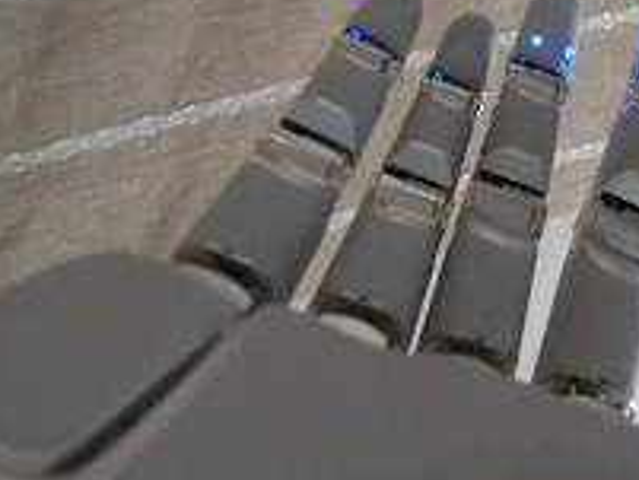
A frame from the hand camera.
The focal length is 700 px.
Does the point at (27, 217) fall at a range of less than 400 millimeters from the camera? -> no
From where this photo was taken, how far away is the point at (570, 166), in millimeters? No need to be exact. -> I'd estimate 606 millimeters.
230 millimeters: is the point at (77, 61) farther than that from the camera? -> yes
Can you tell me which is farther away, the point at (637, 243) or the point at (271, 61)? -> The more distant is the point at (271, 61).
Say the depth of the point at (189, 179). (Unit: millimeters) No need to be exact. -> About 585 millimeters from the camera.
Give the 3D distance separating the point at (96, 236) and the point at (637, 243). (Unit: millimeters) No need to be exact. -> About 529 millimeters.
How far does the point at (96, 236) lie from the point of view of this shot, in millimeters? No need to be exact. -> Approximately 590 millimeters.
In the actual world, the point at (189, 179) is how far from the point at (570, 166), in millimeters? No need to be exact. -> It's about 321 millimeters.
